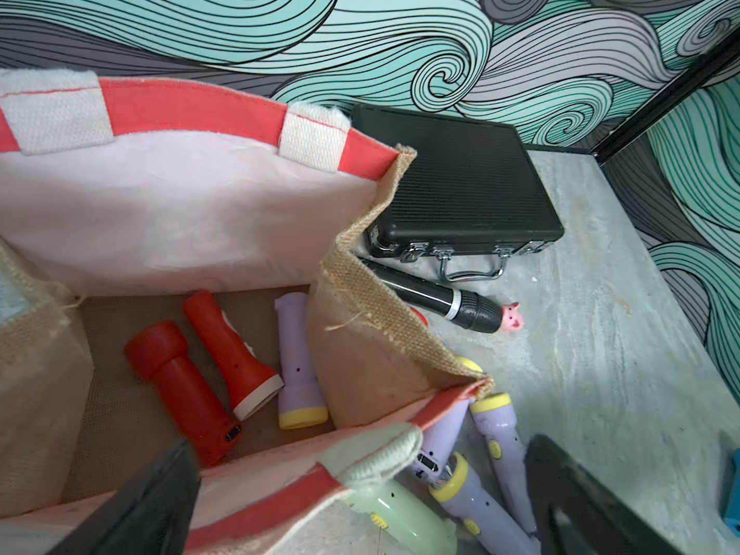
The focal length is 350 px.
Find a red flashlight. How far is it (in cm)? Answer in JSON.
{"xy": [156, 352], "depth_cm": 29.9}
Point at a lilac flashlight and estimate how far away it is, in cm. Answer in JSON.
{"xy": [301, 402], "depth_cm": 31.5}
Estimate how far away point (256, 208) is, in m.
0.27
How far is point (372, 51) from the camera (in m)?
0.49
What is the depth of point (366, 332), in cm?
20.3
